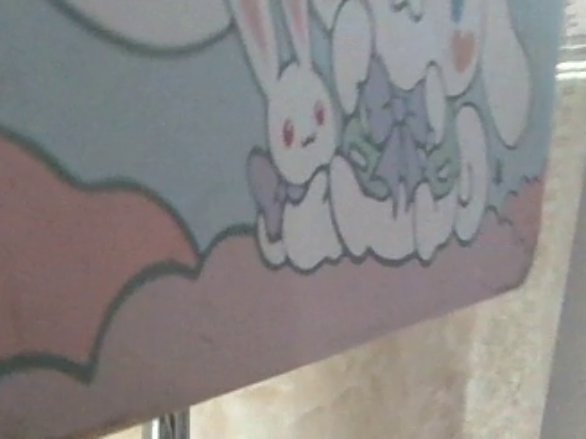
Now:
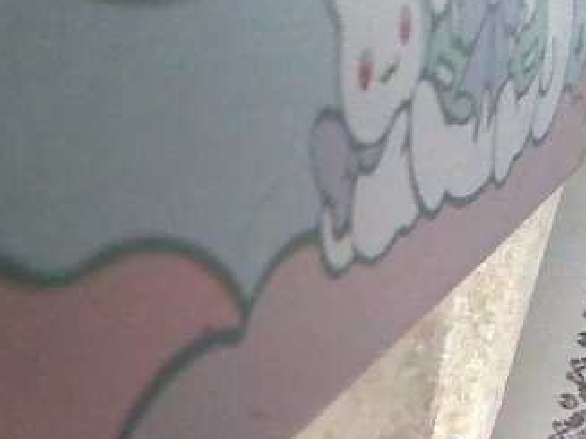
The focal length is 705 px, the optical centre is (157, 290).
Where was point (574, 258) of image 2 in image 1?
out of view
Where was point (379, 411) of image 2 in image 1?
out of view
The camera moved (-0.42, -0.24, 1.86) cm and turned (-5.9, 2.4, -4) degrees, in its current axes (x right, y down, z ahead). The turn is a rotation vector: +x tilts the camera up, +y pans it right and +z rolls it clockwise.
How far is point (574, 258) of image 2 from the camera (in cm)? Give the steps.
Same point in image 1: out of view, so can't triangulate
Depth by eye ≈ 66.2 cm
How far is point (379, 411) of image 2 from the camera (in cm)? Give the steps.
Same point in image 1: out of view, so can't triangulate
Depth by eye ≈ 32.1 cm
